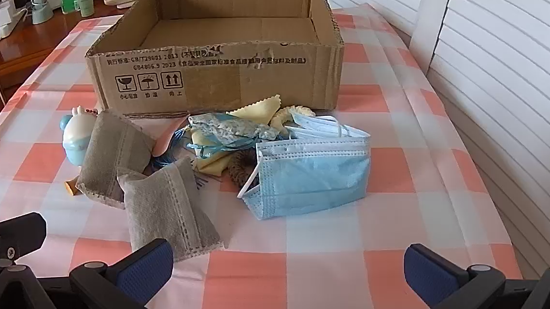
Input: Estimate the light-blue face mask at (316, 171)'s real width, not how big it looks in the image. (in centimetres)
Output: 8.6 cm.
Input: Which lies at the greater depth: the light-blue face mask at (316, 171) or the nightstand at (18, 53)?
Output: The nightstand.
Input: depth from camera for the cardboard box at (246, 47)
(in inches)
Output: 12.3 in.
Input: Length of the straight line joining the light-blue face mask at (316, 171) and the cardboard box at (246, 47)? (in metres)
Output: 0.132 m.
